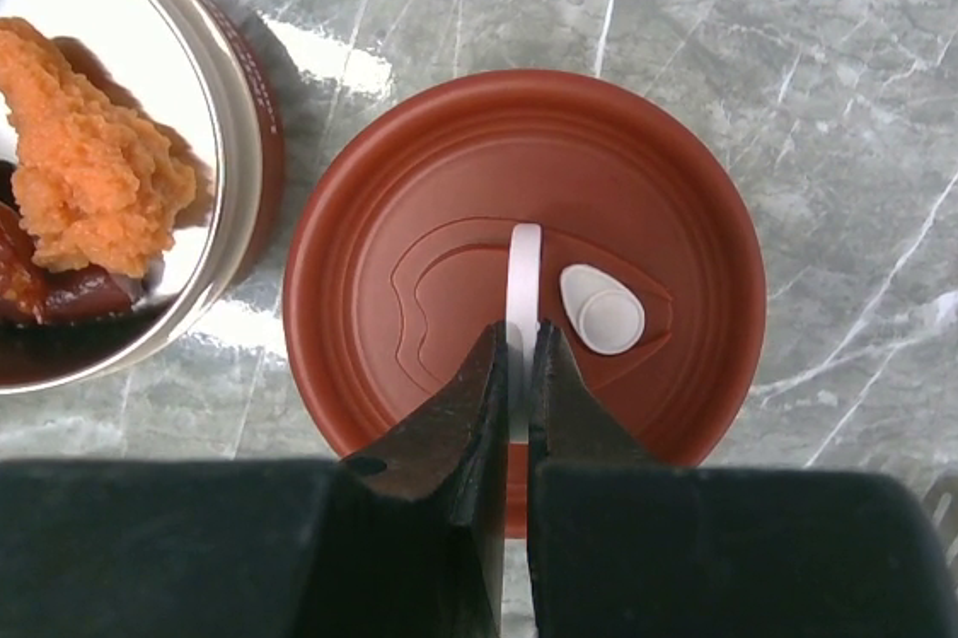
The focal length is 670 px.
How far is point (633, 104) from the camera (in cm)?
15.5
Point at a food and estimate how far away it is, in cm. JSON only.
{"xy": [101, 188], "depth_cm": 15.8}
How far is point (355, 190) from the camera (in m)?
0.162
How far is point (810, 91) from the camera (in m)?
0.226
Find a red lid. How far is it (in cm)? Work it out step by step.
Pixel: (401, 243)
Opposite edges: (290, 258), (762, 272)
Apparent size = sqrt((762 - 290)^2 + (272 - 258)^2) = 472 px
Actual size: about 11.8 cm
Depth = focal length * actual size / apparent size = 670 * 11.8 / 472 = 16.8 cm
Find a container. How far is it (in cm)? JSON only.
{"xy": [150, 38], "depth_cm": 18.1}
